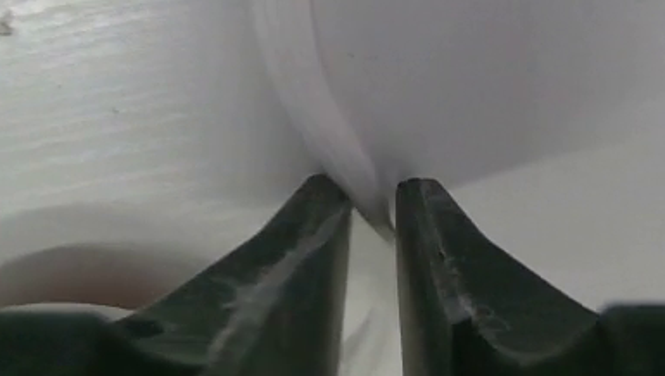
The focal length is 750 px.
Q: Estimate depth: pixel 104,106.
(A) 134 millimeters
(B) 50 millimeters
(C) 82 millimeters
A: (A)
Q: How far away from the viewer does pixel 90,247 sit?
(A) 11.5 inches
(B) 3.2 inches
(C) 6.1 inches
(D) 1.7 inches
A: (C)
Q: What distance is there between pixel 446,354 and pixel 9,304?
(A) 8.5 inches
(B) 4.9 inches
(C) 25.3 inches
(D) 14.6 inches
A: (B)
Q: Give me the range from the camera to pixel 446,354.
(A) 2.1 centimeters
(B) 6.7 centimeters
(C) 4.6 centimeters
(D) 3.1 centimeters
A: (B)
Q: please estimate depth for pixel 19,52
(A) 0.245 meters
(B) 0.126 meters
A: (B)
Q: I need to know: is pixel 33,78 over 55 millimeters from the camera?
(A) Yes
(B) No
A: (A)
